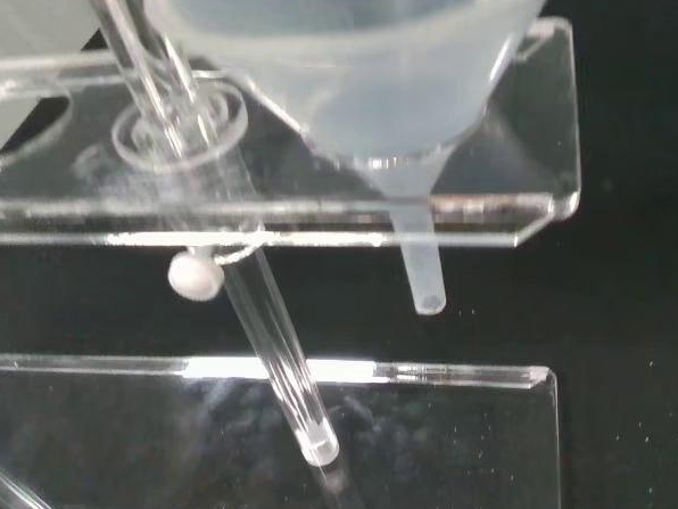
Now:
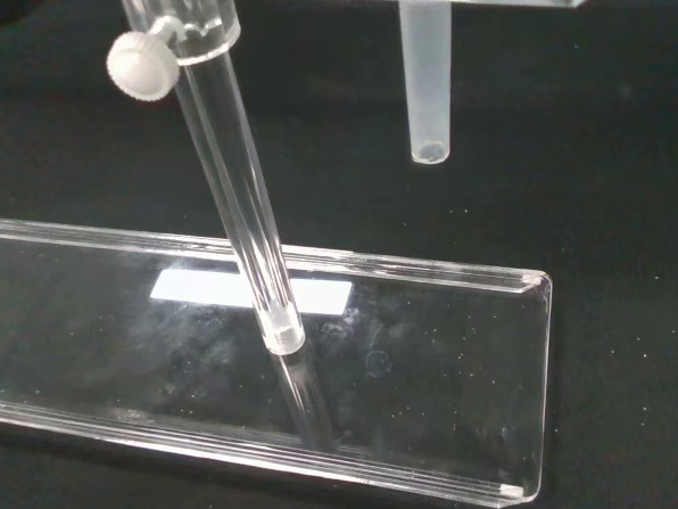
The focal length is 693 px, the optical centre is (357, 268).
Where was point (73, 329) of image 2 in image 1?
[132, 455]
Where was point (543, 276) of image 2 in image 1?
[547, 371]
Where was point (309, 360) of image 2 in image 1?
[345, 467]
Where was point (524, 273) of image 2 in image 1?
[531, 370]
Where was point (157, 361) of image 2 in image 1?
[209, 479]
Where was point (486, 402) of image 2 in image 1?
[507, 496]
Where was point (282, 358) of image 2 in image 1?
[321, 468]
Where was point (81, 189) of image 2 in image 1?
[128, 320]
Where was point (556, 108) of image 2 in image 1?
hidden
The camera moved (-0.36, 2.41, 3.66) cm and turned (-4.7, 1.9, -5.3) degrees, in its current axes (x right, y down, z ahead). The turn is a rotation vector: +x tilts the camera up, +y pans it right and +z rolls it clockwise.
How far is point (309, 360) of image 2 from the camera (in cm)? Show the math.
Same point in image 1: (345, 467)
Lens distortion: small
Corrected for the turn = (345, 467) rotated by (4.7, -1.9, 5.3) degrees = (307, 404)
Shift in y = 404 - 360 = 44 px
Pixels from centre = 404 - 268 = 136 px
Depth = (focal length * move down - pixels from centre * move ahead) / shift = (693 * 2.41 - 136 * 3.66) / 44 = (1670.13 - 497.76) / 44 = 1172.37 / 44 = 26.6 cm
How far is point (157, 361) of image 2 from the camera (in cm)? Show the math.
Same point in image 1: (209, 479)
Lens distortion: small
Corrected for the turn = (209, 479) rotated by (4.7, -1.9, 5.3) degrees = (172, 404)
Shift in y = 404 - 361 = 43 px
Pixels from centre = 404 - 268 = 136 px
Depth = (focal length * move down - pixels from centre * move ahead) / shift = (693 * 2.41 - 136 * 3.66) / 43 = (1670.13 - 497.76) / 43 = 1172.37 / 43 = 27.3 cm
